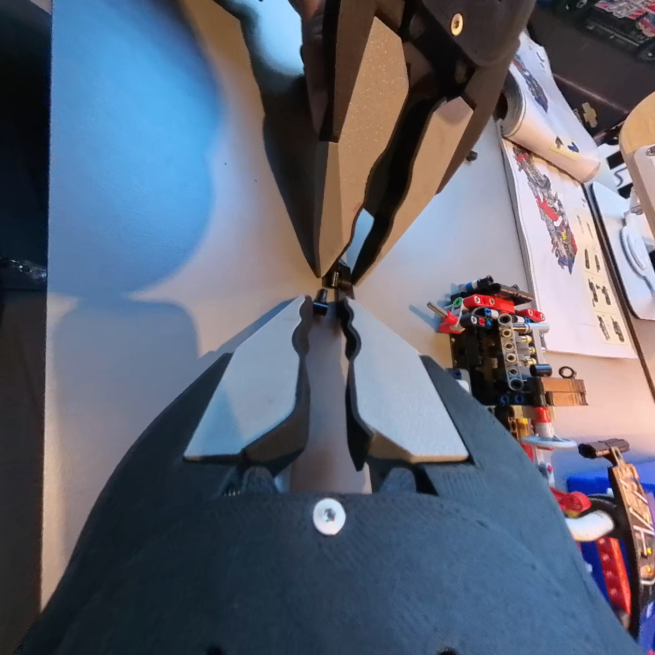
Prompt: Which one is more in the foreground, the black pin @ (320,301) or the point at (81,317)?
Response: The closer one is the point at (81,317).

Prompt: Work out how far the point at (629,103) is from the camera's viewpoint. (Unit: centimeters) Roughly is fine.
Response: The point at (629,103) sits about 40 cm away.

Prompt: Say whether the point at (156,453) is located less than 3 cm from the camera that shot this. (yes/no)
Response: no

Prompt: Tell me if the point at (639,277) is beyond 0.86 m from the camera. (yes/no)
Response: no

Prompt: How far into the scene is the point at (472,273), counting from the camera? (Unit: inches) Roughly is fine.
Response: Looks like 9 in.

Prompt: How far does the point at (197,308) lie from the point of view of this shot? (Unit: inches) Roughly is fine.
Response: Looks like 5 in.

